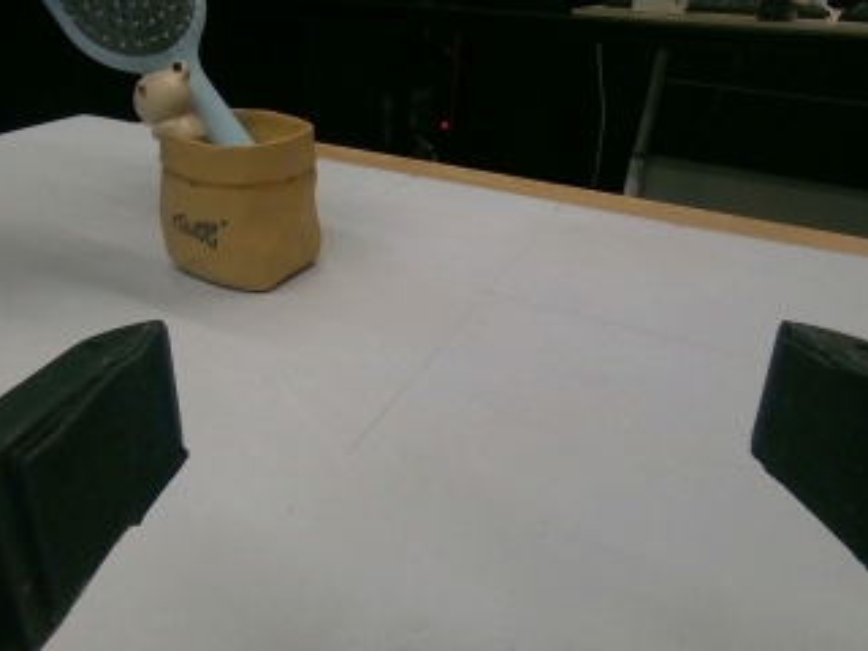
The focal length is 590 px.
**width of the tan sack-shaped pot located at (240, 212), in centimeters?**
7.7

